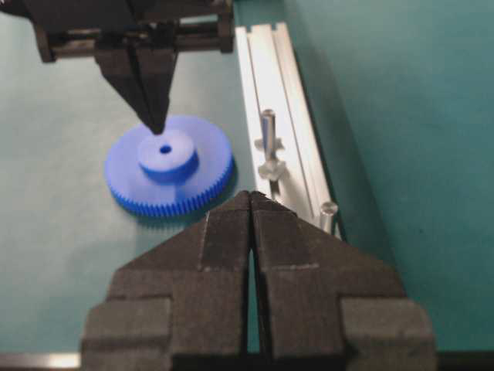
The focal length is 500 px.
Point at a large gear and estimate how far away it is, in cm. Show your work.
Position in the image: (167, 174)
Endpoints: (107, 183), (231, 151)
Size in the image = sqrt((231 - 107)**2 + (183 - 151)**2) = 128 px
True size ~ 12.1 cm
Distance from the camera = focal length * true size / size in the image = 500 * 12.1 / 128 = 47.3 cm
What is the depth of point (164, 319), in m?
0.08
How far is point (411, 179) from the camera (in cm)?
46.7
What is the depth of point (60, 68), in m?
0.63
